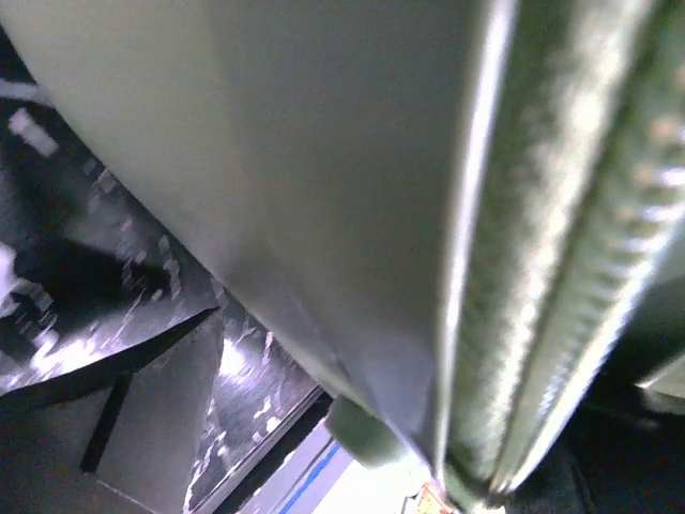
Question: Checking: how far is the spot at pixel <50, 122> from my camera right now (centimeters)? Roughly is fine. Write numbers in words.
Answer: ten centimetres

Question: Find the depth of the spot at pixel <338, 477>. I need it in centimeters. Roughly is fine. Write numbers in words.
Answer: thirty-nine centimetres

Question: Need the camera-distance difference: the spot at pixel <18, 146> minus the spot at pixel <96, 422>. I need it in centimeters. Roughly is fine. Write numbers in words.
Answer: two centimetres

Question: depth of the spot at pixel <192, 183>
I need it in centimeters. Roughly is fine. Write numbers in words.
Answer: eight centimetres

